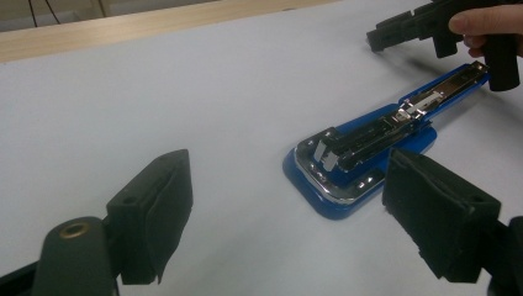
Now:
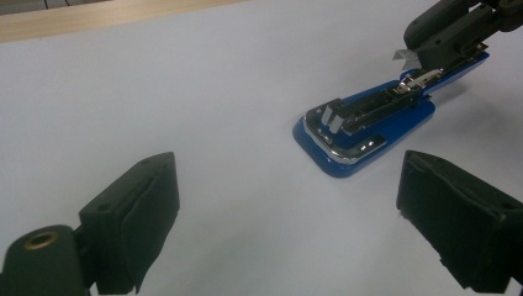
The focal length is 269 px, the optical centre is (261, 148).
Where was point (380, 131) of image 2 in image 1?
[379, 165]
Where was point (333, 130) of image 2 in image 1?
[327, 167]
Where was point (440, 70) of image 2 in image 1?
[441, 94]
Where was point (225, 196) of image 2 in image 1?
[204, 246]
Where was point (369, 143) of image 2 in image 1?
[368, 180]
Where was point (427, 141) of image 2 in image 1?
hidden
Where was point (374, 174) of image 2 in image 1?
[374, 213]
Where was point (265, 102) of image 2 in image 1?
[253, 132]
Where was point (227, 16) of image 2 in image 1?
[215, 37]
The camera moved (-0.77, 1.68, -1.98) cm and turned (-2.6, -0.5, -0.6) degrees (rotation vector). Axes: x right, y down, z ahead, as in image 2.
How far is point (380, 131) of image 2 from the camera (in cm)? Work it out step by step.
Match in image 1: (379, 165)
Lens distortion: small
With the camera's turn undone = (379, 165) rotated by (2.6, 0.5, 0.6) degrees = (381, 154)
Disparity in y = 154 - 131 = 23 px
Pixels from centre = 154 - 148 = 6 px
Depth = (focal length * move down - pixels from centre * move ahead) / disparity = (269 * 1.68 - 6 * (-1.98)) / 23 = (451.92 - (-11.88)) / 23 = 463.8 / 23 = 20.2 cm
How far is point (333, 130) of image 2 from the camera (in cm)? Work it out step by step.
Match in image 1: (327, 167)
Lens distortion: small
With the camera's turn undone = (327, 167) rotated by (2.6, 0.5, 0.6) degrees = (329, 155)
Disparity in y = 155 - 130 = 25 px
Pixels from centre = 155 - 148 = 7 px
Depth = (focal length * move down - pixels from centre * move ahead) / disparity = (269 * 1.68 - 7 * (-1.98)) / 25 = (451.92 - (-13.86)) / 25 = 465.78 / 25 = 18.6 cm
